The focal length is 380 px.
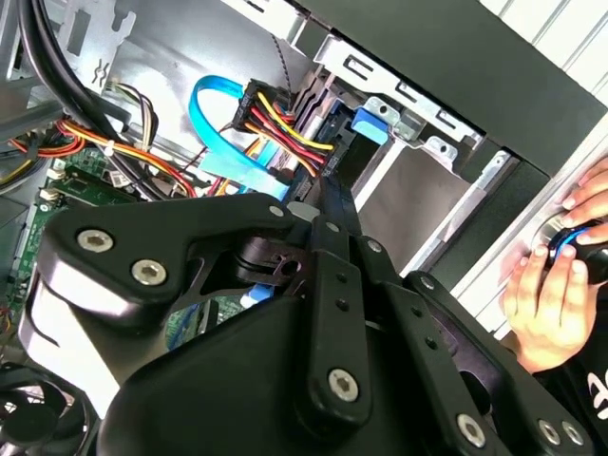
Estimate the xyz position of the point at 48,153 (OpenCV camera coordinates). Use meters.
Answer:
(-0.186, -0.053, 0.272)

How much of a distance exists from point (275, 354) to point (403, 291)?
0.044 m

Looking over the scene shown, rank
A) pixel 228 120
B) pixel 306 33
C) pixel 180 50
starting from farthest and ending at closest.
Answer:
pixel 228 120 > pixel 180 50 > pixel 306 33

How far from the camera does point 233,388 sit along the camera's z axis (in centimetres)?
6.3

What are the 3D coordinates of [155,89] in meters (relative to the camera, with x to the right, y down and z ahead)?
(-0.120, -0.111, 0.303)

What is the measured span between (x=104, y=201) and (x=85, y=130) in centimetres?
9.6

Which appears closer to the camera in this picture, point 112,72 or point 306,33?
point 306,33

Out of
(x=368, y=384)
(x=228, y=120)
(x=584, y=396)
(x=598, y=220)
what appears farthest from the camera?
(x=584, y=396)

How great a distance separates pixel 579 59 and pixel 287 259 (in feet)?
1.150

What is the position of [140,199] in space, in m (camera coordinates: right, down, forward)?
(-0.138, -0.023, 0.317)

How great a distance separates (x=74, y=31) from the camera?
0.748ft

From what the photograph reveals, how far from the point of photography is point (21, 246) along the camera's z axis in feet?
1.130

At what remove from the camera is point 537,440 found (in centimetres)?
7.4

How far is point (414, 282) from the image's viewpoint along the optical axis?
0.391 feet

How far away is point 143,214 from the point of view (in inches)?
3.29

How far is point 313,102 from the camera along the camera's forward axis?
0.216 metres

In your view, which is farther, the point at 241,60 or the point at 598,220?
the point at 598,220

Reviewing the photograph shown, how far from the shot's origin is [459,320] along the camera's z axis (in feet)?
0.351

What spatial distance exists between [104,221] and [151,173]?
0.826 feet

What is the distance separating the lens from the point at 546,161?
167 mm

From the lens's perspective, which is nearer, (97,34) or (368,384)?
(368,384)

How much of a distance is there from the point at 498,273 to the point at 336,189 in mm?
337

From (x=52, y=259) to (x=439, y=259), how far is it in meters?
0.168
